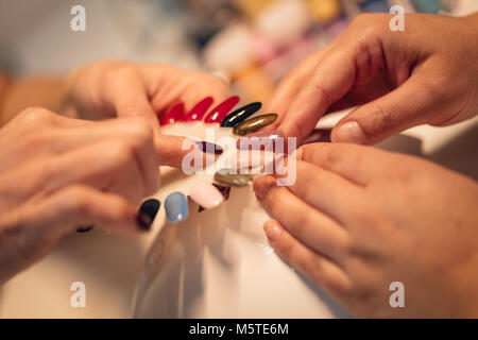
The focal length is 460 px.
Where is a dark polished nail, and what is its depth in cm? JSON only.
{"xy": [254, 124], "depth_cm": 25.3}
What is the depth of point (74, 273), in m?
0.25
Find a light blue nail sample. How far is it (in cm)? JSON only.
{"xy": [176, 207], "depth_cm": 22.2}
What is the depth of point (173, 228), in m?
0.24
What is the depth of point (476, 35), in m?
0.26
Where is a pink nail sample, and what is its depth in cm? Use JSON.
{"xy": [259, 140], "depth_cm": 24.9}
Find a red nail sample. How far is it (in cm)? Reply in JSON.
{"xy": [221, 111], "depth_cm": 27.4}
